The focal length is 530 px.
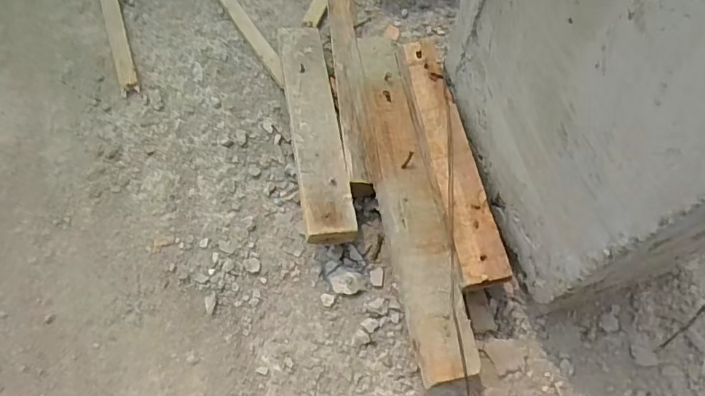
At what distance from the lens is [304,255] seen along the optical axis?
627 millimetres

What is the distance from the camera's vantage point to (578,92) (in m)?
0.385

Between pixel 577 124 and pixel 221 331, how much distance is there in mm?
423

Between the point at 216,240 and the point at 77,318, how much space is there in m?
0.175

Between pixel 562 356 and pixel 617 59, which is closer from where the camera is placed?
pixel 617 59

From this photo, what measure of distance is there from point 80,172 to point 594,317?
65.6 cm

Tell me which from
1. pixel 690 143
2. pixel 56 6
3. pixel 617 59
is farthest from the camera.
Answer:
pixel 56 6

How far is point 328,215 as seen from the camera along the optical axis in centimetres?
58.1

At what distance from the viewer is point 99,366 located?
57.5cm

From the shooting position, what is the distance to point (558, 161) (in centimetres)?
43.8

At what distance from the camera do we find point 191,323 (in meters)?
0.594

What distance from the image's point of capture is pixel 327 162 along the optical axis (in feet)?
2.014

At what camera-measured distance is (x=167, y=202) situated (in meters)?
0.670

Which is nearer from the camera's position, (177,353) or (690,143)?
(690,143)

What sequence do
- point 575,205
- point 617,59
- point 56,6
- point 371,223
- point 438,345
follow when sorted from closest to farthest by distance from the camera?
1. point 617,59
2. point 575,205
3. point 438,345
4. point 371,223
5. point 56,6

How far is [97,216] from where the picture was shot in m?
0.657

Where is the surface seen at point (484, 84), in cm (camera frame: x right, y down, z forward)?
(13.4, -11.5, 53.3)

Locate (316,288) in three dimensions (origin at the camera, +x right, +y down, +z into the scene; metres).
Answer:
(-0.042, 0.105, 0.608)

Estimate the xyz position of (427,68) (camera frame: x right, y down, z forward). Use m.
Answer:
(0.087, -0.151, 0.615)

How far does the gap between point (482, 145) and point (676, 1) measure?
0.974 ft

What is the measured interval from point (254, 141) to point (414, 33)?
0.286m

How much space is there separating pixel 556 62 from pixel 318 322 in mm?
367

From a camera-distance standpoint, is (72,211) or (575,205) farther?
(72,211)
